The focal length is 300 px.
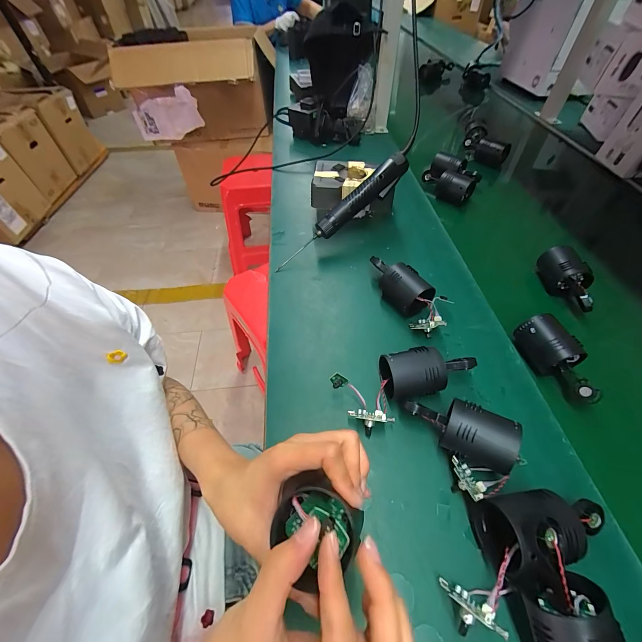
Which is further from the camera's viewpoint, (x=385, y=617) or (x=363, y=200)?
(x=363, y=200)

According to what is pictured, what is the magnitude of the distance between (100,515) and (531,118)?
1.477 m

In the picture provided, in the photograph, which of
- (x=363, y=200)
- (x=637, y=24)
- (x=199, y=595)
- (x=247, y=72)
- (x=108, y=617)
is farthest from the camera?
(x=247, y=72)

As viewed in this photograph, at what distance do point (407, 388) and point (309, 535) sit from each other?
0.218 m

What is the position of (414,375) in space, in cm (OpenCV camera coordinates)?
(10.8, 6.3, 34.1)

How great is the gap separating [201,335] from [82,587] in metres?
1.260

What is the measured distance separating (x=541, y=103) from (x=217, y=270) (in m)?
1.580

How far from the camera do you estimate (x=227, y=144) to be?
165.6cm

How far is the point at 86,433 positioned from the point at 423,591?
311mm

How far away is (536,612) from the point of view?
0.697ft

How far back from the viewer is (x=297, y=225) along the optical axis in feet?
1.969

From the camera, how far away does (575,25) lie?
37.66 inches

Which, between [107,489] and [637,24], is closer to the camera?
[107,489]

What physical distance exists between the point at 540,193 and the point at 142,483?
1.273m

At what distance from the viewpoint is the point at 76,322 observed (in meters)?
0.236

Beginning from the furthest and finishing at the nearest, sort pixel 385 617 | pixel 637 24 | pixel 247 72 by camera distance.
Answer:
pixel 247 72, pixel 637 24, pixel 385 617

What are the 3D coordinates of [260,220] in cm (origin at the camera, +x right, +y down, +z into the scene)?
(-38.9, -65.2, 194.2)

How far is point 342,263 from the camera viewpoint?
0.534 m

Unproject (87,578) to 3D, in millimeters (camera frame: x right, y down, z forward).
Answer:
(-157, 174, 206)

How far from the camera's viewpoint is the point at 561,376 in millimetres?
396

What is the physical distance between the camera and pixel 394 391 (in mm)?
352

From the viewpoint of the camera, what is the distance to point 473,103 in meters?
1.330

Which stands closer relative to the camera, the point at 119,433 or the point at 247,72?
the point at 119,433
